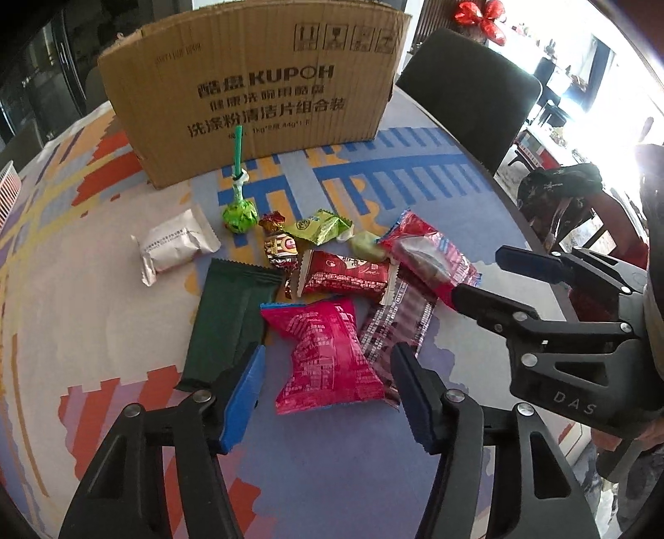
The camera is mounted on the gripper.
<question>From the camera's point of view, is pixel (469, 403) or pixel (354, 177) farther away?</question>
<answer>Pixel (354, 177)</answer>
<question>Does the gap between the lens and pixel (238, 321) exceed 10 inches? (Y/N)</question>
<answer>N</answer>
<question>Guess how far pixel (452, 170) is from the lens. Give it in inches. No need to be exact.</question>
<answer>Roughly 9 inches</answer>
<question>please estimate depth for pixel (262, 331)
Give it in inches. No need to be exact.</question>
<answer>Roughly 6 inches</answer>
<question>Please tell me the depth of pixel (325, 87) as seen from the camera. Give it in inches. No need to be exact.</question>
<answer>Roughly 6 inches</answer>
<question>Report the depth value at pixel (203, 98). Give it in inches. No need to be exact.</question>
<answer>Roughly 5 inches</answer>
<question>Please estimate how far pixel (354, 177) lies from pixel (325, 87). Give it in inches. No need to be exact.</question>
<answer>Roughly 3 inches</answer>
